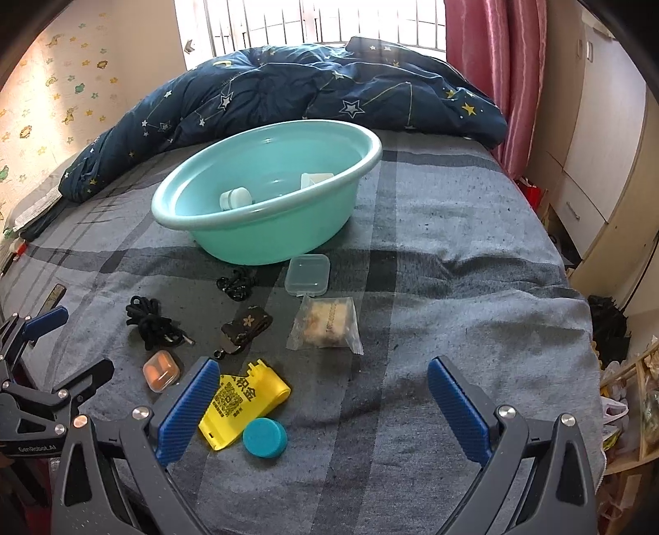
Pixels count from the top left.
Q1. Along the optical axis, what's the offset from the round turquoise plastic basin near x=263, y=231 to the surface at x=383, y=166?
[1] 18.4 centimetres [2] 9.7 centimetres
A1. 1

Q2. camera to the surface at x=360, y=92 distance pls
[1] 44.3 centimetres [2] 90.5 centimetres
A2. 1

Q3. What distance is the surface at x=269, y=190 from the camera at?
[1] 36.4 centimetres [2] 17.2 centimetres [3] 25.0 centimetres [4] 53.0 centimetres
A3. 1

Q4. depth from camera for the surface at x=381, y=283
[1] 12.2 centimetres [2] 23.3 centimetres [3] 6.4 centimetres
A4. 2

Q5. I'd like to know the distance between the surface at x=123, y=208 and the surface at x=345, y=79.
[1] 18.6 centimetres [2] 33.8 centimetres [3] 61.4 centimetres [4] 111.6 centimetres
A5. 3

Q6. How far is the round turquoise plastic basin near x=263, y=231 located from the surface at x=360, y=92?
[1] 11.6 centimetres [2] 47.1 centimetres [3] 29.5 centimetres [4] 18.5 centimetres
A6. 2

